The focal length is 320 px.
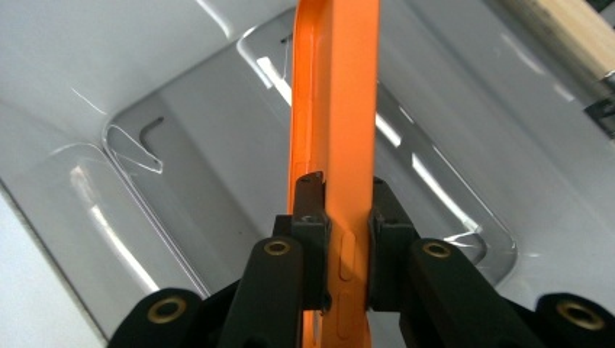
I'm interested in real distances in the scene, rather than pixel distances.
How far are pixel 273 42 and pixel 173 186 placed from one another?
0.113 m

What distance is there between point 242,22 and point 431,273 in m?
0.205

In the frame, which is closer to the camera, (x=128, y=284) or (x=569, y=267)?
(x=128, y=284)

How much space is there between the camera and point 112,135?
0.616ft

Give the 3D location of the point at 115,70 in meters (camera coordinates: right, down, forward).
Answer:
(-0.121, -0.066, 0.198)

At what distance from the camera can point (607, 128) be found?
0.382ft

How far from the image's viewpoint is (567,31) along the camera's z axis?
115mm

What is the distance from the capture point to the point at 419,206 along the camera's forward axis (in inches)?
7.69

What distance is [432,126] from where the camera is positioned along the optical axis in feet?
0.680

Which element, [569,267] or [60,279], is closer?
[60,279]

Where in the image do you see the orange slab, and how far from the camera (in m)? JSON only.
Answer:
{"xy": [337, 87], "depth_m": 0.075}

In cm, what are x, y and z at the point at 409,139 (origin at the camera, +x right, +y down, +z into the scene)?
(6.6, -2.2, 20.4)

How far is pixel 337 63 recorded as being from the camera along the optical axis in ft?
0.244

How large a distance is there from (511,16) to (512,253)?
14.0cm

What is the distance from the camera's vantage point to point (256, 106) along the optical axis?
0.655ft

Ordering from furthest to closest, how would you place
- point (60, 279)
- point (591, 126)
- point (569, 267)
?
1. point (591, 126)
2. point (569, 267)
3. point (60, 279)

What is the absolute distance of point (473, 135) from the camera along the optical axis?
0.209m

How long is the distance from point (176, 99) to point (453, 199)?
0.605 ft
